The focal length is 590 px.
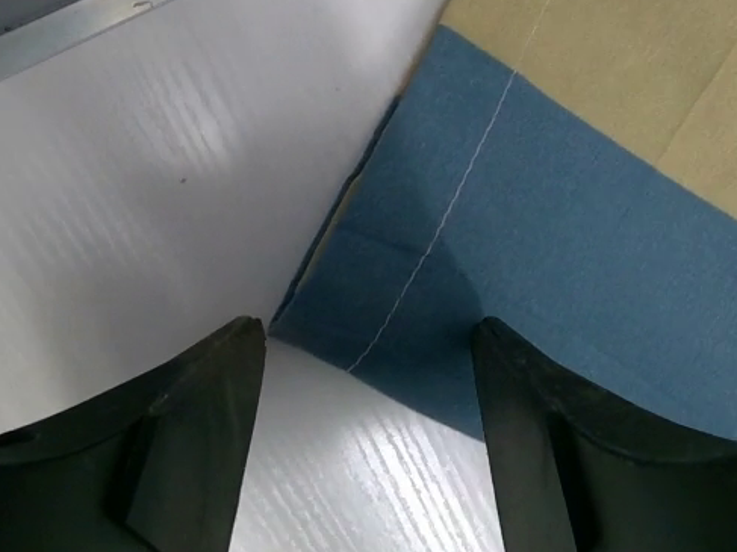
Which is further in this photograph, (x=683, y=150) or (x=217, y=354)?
(x=683, y=150)

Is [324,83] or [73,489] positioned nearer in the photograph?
[73,489]

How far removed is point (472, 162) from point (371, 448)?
0.076 meters

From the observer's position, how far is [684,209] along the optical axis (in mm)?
158

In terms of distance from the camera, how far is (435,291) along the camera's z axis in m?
0.148

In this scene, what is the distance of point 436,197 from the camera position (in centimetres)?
14.2

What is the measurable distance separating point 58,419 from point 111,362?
0.049 metres

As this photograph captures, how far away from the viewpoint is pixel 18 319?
130 millimetres

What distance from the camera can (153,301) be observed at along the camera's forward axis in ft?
0.442

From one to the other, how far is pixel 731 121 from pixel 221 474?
0.523ft

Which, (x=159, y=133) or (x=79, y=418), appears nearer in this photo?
(x=79, y=418)

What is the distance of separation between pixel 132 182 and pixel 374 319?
0.209ft

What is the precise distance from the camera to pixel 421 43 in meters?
0.140

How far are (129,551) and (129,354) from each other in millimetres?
65

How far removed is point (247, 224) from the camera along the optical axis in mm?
137

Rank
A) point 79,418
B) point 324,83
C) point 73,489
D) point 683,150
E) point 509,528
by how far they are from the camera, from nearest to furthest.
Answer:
point 73,489 → point 79,418 → point 509,528 → point 324,83 → point 683,150

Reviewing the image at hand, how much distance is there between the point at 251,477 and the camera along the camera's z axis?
0.478 feet

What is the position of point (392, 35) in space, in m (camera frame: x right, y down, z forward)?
(0.006, -0.057, 0.138)

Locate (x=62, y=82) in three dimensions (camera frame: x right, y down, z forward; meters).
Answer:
(-0.064, -0.041, 0.126)

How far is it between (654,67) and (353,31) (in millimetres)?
82

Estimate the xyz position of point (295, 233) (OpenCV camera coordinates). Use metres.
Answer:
(-0.017, -0.010, 0.139)

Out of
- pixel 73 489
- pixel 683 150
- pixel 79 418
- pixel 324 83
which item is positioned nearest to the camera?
pixel 73 489

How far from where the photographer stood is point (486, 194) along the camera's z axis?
0.474ft
